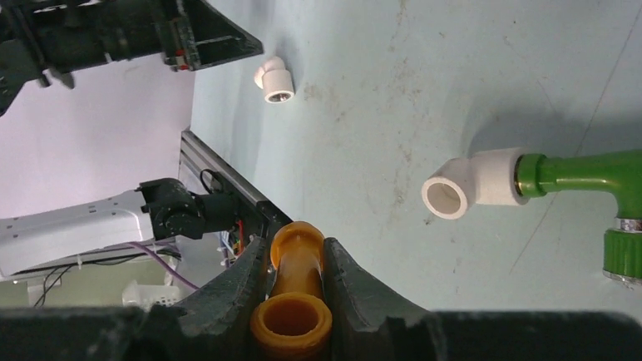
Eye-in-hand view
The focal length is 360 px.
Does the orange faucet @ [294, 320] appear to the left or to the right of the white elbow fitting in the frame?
left
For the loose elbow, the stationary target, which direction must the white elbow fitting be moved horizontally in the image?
left
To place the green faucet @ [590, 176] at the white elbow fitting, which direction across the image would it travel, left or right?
left
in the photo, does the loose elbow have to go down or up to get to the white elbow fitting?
down
